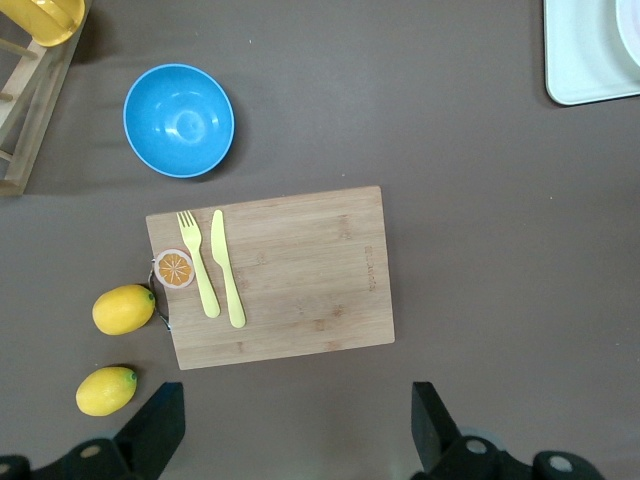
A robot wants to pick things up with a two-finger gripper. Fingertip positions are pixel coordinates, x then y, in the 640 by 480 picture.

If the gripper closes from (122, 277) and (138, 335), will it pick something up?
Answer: Yes

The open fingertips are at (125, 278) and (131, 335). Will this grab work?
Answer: Yes

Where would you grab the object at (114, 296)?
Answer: [[118, 280], [139, 332]]

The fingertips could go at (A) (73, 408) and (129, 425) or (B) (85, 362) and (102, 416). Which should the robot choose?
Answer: B

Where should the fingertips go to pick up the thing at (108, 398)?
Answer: [[85, 369], [134, 404]]

